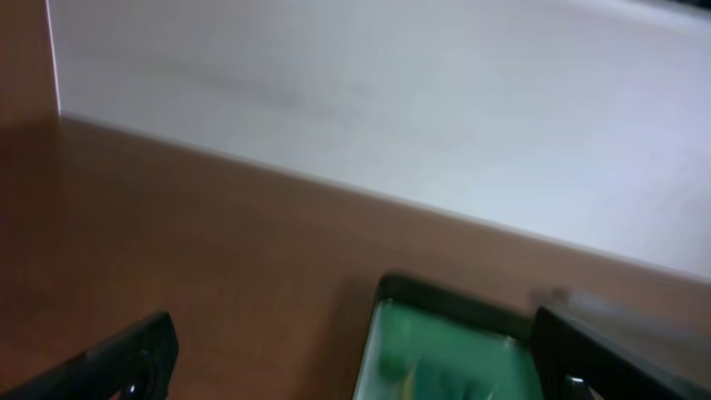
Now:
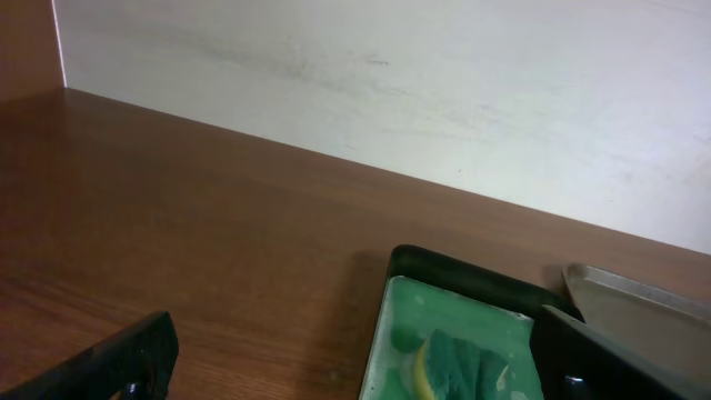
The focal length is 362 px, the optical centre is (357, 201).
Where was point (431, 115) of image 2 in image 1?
[419, 141]
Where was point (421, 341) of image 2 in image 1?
[407, 370]
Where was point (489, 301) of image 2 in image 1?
[475, 327]
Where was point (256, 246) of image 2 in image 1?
[246, 272]
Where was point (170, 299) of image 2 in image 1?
hidden
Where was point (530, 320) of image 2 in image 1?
[515, 345]
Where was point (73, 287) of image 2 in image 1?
[64, 316]
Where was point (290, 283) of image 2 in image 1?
[280, 310]
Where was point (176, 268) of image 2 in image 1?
[167, 296]
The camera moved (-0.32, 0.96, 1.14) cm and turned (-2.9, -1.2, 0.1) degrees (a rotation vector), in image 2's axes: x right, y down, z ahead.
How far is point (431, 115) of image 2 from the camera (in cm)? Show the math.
Match in image 1: (419, 141)
Lens distortion: small
Without the rotation = (419, 141) rotated by (2.9, 1.2, -0.1) degrees = (427, 122)
Disparity in y = 122 - 115 = 7 px, too small to triangulate
Depth by eye ~ 59.2 cm
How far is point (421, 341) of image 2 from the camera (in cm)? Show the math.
Match in image 1: (407, 370)
Lens distortion: small
Without the rotation = (407, 370) rotated by (2.9, 1.2, -0.1) degrees = (414, 349)
Disparity in y = 349 - 341 = 8 px, too small to triangulate
Depth by eye ~ 31.3 cm
